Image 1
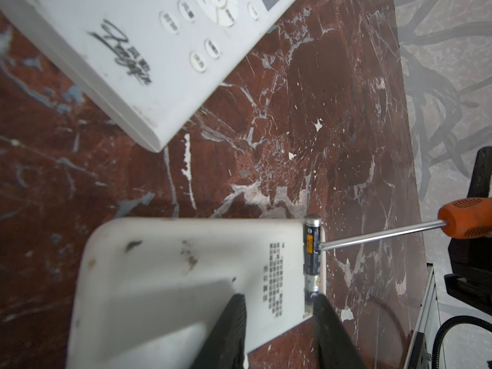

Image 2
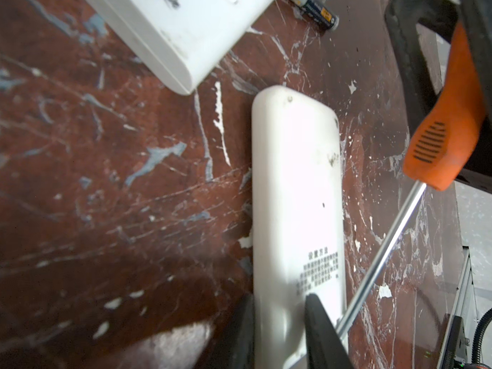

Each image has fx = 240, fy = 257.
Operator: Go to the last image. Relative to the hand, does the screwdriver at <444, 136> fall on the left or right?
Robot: right
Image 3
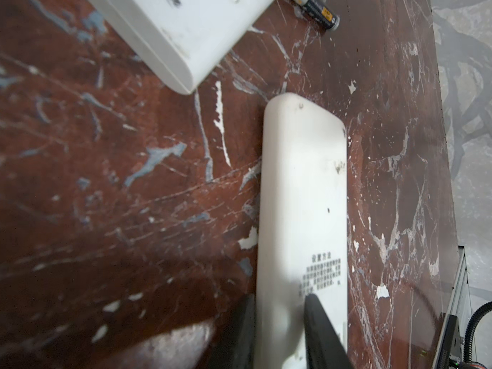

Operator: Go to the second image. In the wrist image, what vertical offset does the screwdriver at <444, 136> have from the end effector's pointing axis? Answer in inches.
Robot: up 2 inches
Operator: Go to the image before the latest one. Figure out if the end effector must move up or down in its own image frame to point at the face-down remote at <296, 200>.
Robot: up
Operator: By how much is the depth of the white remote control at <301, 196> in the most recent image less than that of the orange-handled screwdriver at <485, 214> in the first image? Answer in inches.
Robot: 2 inches
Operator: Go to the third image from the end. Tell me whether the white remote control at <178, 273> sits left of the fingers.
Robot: yes
